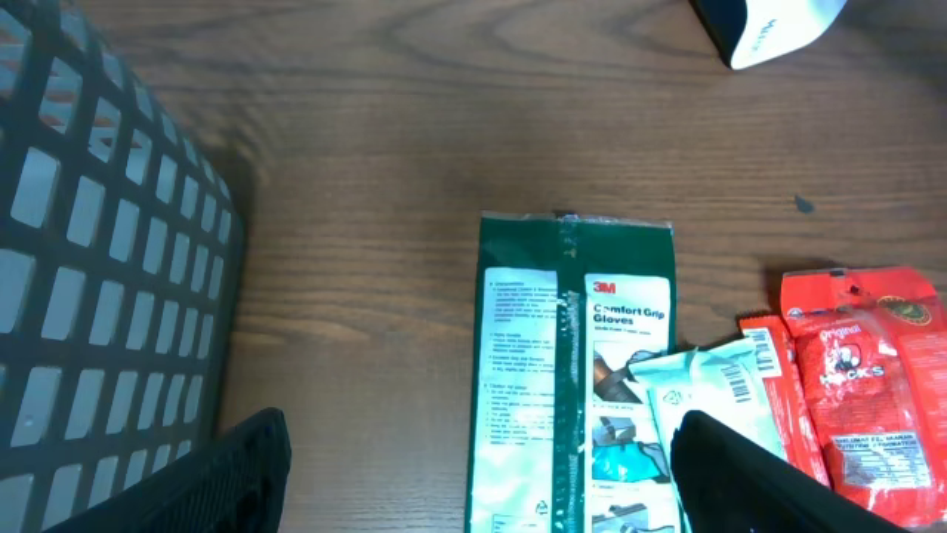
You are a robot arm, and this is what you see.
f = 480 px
If the image were flipped so that up becomes down, which side of the orange pack at x=863, y=316 would the green packet at x=577, y=293 be on, left or right? left
With a horizontal ruler's zero at the left edge of the photo, which has the larger reading, the orange pack at x=863, y=316 or the green packet at x=577, y=293? the orange pack
